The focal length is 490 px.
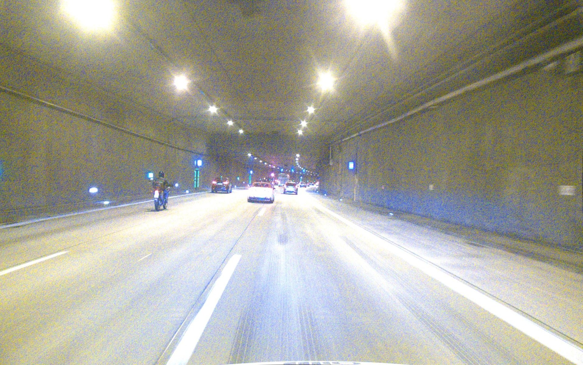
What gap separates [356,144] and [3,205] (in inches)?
1170

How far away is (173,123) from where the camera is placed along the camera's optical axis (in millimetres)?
43197

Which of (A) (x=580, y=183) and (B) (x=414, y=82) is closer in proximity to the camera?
(A) (x=580, y=183)

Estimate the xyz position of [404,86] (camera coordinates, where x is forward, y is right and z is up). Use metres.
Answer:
(24.01, 5.31, 4.32)

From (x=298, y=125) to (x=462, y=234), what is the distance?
34.9 m

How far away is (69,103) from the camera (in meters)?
22.2

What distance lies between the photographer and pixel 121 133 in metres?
29.3

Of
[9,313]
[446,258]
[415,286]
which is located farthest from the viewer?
[446,258]

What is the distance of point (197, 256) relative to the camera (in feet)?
32.2

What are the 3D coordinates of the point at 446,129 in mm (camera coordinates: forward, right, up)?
(19432, 5952, 1888)

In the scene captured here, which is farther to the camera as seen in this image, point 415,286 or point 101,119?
point 101,119

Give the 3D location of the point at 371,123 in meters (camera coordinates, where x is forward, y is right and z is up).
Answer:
(35.64, 5.44, 3.89)

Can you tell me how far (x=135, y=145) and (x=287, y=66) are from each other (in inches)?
642

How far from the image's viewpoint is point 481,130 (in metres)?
16.1

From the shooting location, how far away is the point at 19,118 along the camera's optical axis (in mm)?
17890

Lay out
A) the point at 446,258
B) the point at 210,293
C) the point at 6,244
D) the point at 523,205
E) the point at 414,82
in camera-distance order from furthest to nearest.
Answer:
the point at 414,82
the point at 523,205
the point at 6,244
the point at 446,258
the point at 210,293

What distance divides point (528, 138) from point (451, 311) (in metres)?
8.58

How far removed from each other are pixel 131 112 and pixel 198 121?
14.3 meters

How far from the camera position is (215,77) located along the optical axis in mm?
22553

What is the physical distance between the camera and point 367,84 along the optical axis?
914 inches

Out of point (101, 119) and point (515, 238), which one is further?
point (101, 119)

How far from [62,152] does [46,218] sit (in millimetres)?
4878

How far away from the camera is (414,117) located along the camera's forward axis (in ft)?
79.1
